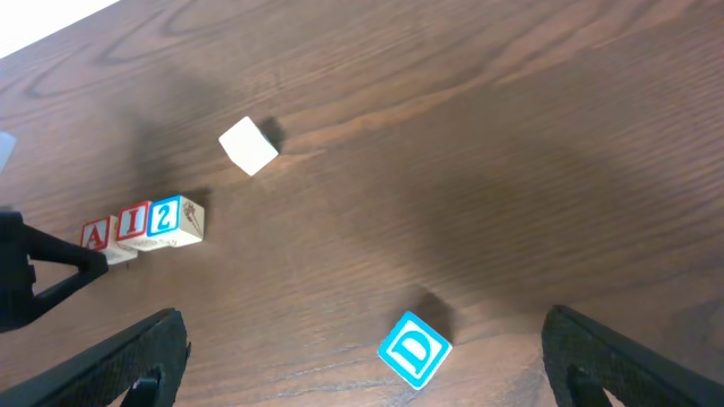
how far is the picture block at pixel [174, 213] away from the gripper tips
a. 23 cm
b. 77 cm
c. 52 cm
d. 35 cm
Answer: a
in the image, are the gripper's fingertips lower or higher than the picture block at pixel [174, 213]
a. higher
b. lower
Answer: b
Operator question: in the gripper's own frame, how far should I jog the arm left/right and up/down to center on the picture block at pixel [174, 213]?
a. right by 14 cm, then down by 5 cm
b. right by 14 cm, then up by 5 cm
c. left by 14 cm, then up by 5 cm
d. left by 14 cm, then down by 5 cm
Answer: d
